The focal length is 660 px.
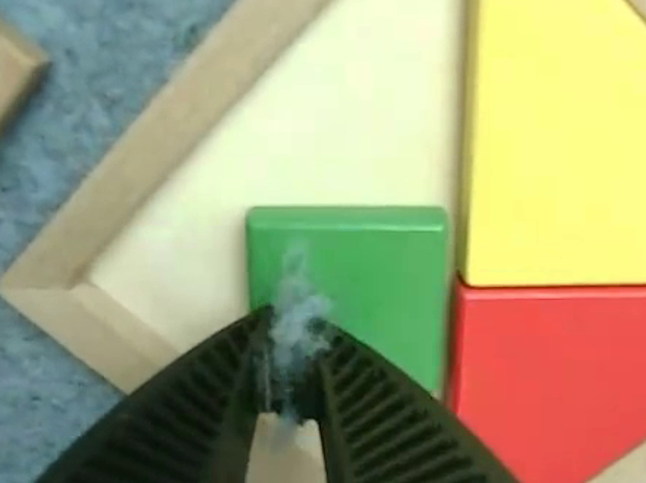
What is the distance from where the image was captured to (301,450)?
136 millimetres

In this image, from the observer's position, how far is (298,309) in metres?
0.113

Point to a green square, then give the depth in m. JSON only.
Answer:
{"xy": [352, 281], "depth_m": 0.118}

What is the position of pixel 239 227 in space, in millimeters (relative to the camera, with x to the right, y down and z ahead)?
(-16, -3, 123)

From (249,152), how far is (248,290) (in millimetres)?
27

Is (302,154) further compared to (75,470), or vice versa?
(302,154)

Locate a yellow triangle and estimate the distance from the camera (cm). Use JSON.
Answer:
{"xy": [593, 130], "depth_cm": 10.6}

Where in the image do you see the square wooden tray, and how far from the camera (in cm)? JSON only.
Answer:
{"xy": [230, 72], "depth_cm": 10.6}

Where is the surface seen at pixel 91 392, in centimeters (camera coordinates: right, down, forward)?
(-4.8, 3.1, 14.1)

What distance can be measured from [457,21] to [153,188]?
2.35 inches

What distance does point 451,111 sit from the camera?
0.114 m

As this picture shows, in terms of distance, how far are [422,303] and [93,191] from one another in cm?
6.1

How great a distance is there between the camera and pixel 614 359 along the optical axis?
12.3cm

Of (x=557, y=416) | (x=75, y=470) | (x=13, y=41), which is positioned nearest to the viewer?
(x=75, y=470)

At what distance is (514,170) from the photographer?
110 mm

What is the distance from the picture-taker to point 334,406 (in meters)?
0.102

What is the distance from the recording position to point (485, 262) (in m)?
0.116

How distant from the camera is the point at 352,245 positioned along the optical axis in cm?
11.5

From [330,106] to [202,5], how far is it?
0.028m

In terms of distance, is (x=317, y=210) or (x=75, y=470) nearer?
(x=75, y=470)
